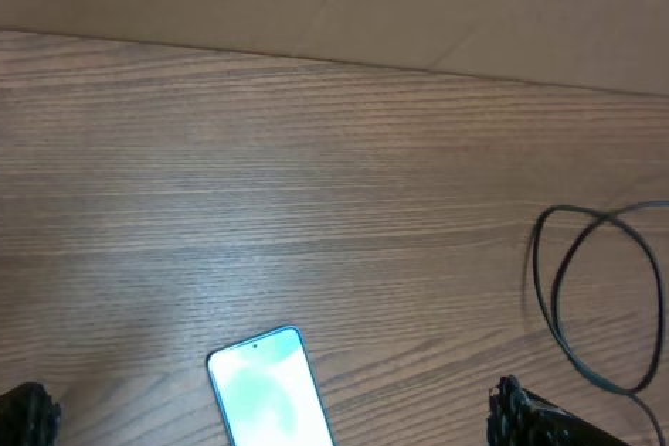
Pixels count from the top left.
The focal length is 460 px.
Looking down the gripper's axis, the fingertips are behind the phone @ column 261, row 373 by 19.8 centimetres.
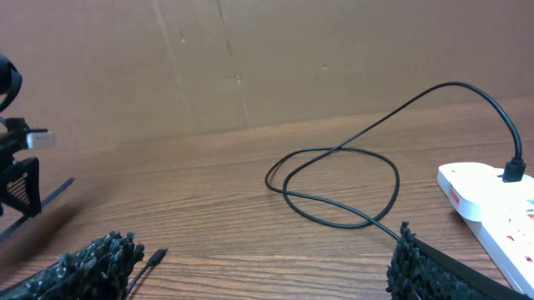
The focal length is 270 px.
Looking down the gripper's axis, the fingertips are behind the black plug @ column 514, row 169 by 16.5 centimetres.
